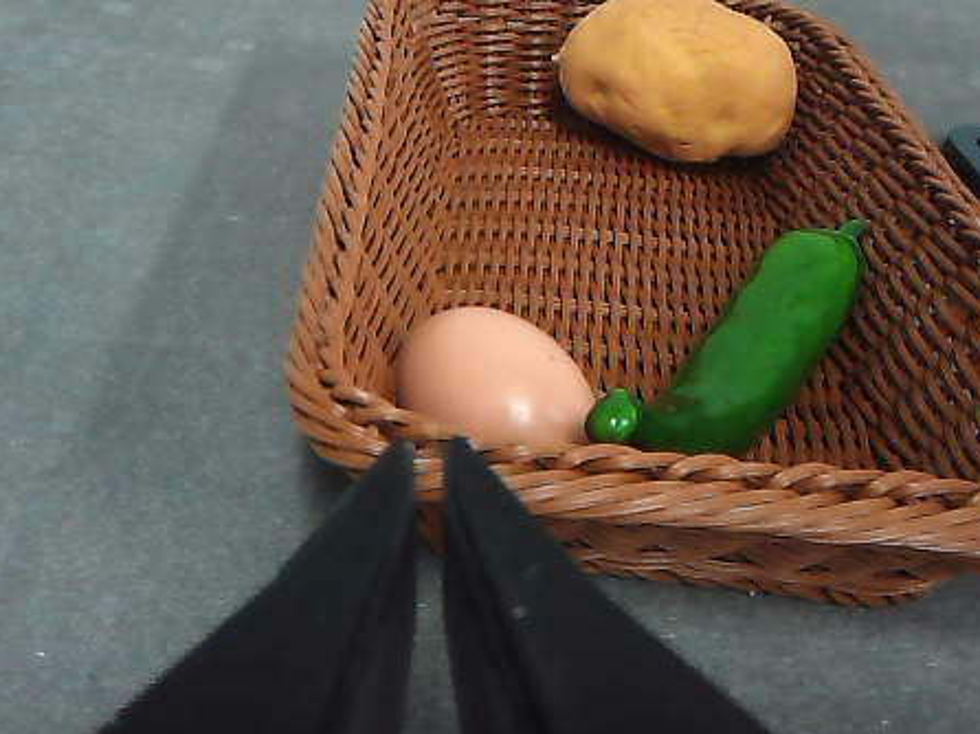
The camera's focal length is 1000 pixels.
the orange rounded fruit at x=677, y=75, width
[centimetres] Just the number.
6.3
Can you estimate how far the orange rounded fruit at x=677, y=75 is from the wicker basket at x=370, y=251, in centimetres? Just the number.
16.2
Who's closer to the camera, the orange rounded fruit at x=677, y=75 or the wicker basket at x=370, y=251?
wicker basket
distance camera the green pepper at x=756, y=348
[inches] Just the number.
10.8
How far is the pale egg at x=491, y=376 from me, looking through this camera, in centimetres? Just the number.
24.9
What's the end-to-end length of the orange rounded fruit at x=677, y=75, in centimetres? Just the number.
9.2
